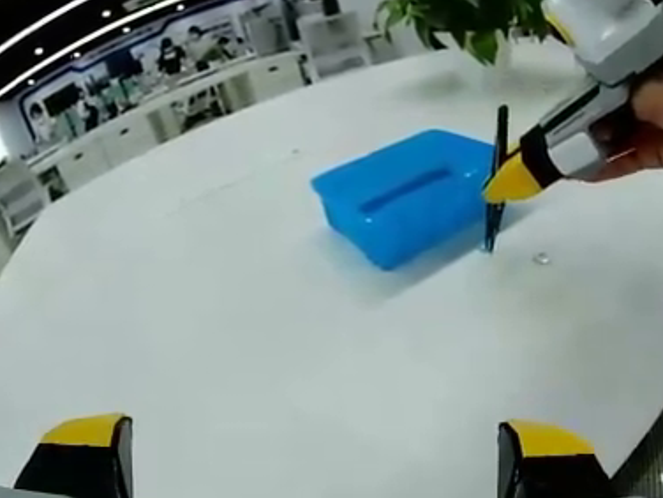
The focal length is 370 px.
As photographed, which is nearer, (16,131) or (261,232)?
(261,232)

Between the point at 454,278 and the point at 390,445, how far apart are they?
144 millimetres

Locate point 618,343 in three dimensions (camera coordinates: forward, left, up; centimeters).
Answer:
(18.8, -19.1, -6.4)

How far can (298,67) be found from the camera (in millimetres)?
2509

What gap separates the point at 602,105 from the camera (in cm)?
16.6

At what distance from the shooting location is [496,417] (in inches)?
7.19

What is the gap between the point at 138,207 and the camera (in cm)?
60.3

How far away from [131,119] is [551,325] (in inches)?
105.21

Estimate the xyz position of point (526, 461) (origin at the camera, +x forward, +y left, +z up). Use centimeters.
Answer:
(7.5, -5.1, -5.5)

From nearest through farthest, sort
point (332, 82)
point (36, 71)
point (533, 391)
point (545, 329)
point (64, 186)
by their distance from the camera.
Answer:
1. point (533, 391)
2. point (545, 329)
3. point (332, 82)
4. point (64, 186)
5. point (36, 71)

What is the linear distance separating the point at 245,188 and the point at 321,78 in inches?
94.33

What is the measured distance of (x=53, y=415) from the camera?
0.246 metres

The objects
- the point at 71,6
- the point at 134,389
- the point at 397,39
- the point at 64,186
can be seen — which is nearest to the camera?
the point at 134,389

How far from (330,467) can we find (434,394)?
7.5 cm

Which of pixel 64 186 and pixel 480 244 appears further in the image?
pixel 64 186

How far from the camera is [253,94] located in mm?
2521

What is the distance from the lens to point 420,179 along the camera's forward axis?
40.9 cm

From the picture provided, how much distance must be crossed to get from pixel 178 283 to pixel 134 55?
16.892 feet

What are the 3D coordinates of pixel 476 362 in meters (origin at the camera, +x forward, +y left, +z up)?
(0.217, -0.093, -0.072)

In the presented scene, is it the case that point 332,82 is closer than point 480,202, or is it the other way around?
point 480,202

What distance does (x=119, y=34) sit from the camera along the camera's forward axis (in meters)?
3.814

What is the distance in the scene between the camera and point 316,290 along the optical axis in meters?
0.312

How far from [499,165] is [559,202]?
0.133 meters
